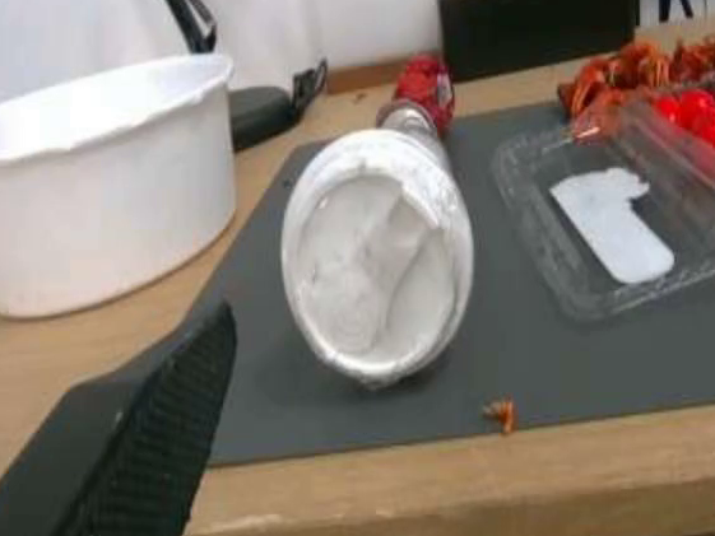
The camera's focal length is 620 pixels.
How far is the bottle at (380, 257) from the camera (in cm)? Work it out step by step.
Actual size ≈ 8.7 cm
Opposite edges: (281, 274), (472, 242)
Size in pixels = sqrt((472 - 281)^2 + (274 - 242)^2) = 194 px
Depth = focal length * actual size / size in pixels = 620 * 8.7 / 194 = 27.8 cm
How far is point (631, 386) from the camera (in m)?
0.281
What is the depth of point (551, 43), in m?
0.736
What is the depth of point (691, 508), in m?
0.236
